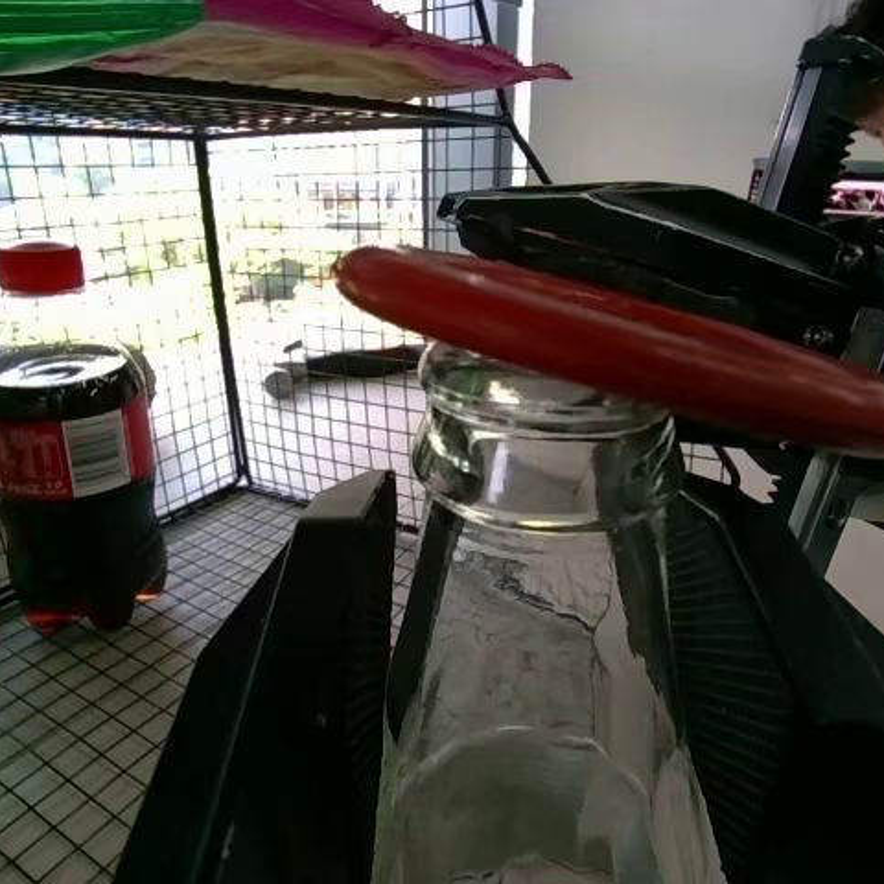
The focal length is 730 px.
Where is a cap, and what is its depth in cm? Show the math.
Position in the image: (35, 266)
Opposite edges: (38, 242), (38, 293)
Size in pixels = 293 - 242 = 51 px
Physical size ≈ 1.9 cm
Distance = focal length * physical size / size in pixels = 730 * 1.9 / 51 = 27.2 cm
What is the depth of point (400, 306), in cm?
5.4
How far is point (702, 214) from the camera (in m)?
0.10
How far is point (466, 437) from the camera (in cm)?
7.9
